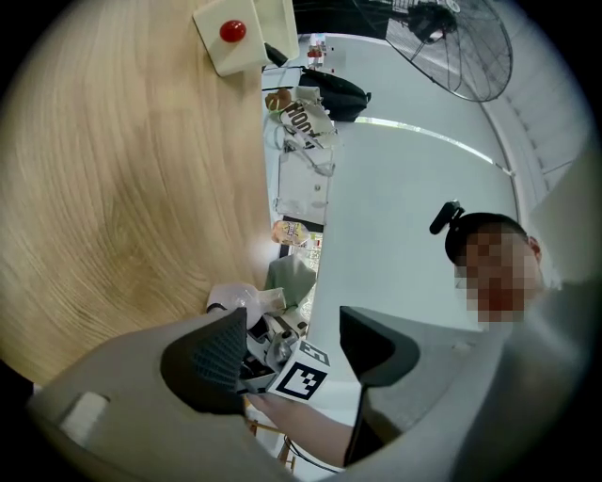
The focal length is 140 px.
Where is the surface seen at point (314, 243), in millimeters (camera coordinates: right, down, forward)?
(80, 26, 756)

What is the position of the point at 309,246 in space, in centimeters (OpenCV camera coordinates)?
(5.3, 4.0, 72.3)

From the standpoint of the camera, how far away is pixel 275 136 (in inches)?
23.12

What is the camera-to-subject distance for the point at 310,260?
0.755m

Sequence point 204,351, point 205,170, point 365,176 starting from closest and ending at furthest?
point 204,351
point 205,170
point 365,176

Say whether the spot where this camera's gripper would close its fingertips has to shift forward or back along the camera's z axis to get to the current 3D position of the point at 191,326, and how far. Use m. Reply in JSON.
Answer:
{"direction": "back", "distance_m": 0.057}

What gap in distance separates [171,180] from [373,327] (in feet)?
0.730

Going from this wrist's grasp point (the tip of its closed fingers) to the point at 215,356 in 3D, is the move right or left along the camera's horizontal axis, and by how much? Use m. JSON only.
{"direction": "left", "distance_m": 0.050}

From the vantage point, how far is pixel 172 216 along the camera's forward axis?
5.26 inches

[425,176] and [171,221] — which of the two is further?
[425,176]

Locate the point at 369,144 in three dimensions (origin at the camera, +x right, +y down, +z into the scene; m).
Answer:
(0.464, -0.628, 0.792)

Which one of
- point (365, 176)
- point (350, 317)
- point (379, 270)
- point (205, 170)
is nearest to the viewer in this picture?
point (350, 317)

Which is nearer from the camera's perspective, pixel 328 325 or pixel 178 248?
pixel 178 248

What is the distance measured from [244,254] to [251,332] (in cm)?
17.3

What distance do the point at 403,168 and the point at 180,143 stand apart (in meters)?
1.055

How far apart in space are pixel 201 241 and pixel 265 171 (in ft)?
0.846

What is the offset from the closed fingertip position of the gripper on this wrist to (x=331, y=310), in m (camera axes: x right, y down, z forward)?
(0.162, 0.330, 0.592)

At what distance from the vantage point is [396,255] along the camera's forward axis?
2.228ft

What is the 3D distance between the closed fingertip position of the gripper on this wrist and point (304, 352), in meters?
0.139

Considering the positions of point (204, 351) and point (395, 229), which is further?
point (395, 229)

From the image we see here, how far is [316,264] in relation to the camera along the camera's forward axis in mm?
750

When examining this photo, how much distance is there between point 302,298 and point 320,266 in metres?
0.225

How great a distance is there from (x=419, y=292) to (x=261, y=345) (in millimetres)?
865

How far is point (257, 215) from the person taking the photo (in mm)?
353

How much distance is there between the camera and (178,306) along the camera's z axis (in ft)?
0.475

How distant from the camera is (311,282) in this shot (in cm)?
62.8

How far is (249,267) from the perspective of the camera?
1.146 ft
